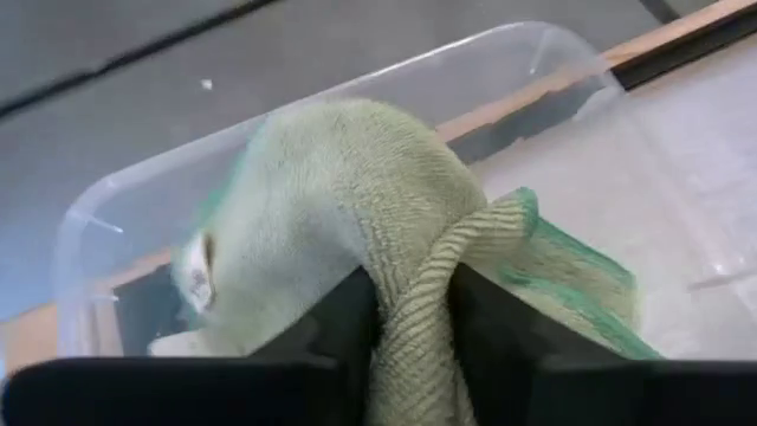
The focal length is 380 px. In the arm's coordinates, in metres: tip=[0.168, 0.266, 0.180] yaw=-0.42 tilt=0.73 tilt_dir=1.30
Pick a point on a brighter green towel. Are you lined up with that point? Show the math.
Brighter green towel: at (573, 266)
Spot straight below the gripper: (416, 283)
Error right in the image ≈ 0.048 m
Error up in the image ≈ 0.007 m
Image right, in the arm's axes = (cos(yaw), sin(yaw)) = (cos(-0.42), sin(-0.42)) = (0.913, -0.408)
Image up, in the arm's axes = (-sin(yaw), cos(yaw)) = (0.408, 0.913)
Move = error right × image right + error up × image up = 0.048 × (0.913, -0.408) + 0.007 × (0.408, 0.913) = (0.047, -0.013) m
Target = tip + move = (0.168, 0.266) + (0.047, -0.013) = (0.215, 0.253) m
Length of the move = √(0.047² + (-0.013)²) = 0.049 m
Lined up (within 0.02 m)? 0.049 ≥ 0.02, so no
